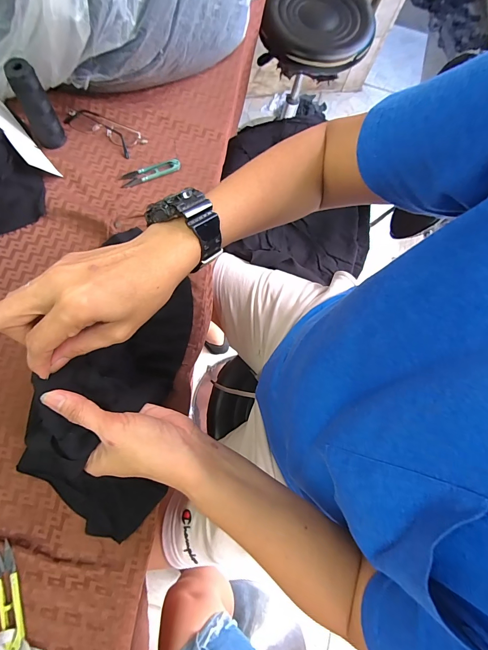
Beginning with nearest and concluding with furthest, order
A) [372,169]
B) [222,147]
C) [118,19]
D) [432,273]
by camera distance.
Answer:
[432,273], [372,169], [118,19], [222,147]

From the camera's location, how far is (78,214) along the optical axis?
447 mm

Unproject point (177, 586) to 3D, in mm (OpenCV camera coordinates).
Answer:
(-128, 487, 568)

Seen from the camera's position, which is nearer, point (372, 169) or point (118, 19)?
point (372, 169)

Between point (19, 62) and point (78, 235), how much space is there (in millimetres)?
226

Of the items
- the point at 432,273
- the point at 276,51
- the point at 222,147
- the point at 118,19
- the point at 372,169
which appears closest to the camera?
the point at 432,273

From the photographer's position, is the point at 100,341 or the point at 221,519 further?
the point at 221,519

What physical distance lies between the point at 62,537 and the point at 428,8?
2.546 m

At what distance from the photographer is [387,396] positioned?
9.99 inches

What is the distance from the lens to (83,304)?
19.5 centimetres

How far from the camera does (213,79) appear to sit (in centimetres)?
56.9

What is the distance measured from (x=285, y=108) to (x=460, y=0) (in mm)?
1438

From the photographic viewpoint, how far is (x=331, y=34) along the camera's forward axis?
0.842 metres

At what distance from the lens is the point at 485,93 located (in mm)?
203

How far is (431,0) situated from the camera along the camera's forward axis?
1.708 metres

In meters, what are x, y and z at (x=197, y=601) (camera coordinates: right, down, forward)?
(-0.086, 0.483, 0.537)

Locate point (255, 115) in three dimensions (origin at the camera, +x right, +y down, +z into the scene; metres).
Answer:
(0.034, -0.897, 1.349)

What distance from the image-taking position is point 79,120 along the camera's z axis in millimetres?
494

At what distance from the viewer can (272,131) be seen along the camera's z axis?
0.707m

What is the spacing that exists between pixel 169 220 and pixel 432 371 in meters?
0.222

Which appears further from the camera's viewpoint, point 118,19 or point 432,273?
point 118,19

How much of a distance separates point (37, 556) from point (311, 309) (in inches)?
19.39

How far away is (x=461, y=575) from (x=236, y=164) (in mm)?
716
